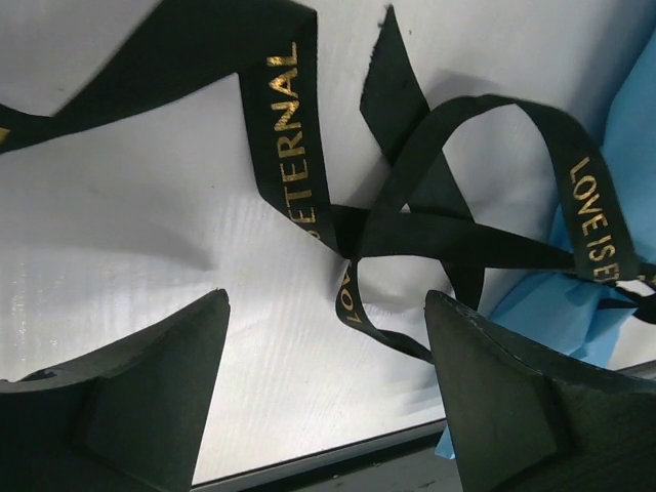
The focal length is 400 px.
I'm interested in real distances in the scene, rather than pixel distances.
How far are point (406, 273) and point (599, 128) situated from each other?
130 millimetres

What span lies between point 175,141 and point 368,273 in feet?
0.350

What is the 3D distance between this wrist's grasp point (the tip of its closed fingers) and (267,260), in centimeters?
3.1

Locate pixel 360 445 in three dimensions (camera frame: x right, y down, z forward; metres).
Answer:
(0.022, 0.142, 0.294)

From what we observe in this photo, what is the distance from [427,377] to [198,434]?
20.0cm

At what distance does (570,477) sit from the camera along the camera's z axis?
0.210 ft

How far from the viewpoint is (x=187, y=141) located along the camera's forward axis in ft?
0.409

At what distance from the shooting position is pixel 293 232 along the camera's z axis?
0.162 meters

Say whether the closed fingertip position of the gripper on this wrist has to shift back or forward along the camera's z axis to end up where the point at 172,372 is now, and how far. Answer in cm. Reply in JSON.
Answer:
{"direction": "back", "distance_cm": 5.3}

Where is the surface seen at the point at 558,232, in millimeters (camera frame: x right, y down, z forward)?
(129, -12, 227)

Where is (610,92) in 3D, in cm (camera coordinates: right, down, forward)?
(14.2, -8.1, 20.2)

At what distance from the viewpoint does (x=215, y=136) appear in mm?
128

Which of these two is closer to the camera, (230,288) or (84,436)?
(84,436)

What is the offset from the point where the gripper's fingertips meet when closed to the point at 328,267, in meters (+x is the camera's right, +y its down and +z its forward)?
(0.001, -0.011, 0.031)

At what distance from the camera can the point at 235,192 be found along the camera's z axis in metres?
0.141

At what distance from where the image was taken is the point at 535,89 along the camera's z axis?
0.178 metres

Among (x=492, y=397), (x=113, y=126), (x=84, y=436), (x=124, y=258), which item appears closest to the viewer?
(x=84, y=436)

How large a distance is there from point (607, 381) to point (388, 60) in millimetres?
118

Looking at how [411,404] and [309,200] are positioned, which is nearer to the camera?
[309,200]

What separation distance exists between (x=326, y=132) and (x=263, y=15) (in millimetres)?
43

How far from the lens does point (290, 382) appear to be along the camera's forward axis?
0.704ft

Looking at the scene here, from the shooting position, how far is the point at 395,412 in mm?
288

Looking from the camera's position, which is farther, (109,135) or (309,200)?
(309,200)

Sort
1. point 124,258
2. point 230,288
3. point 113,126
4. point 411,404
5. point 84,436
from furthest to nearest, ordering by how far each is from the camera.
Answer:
point 411,404 → point 230,288 → point 124,258 → point 113,126 → point 84,436

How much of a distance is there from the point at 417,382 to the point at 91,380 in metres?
0.244

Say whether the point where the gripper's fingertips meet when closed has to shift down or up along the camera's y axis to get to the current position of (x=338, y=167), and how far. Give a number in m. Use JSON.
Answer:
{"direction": "up", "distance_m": 0.050}

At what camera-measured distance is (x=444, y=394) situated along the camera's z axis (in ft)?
0.413
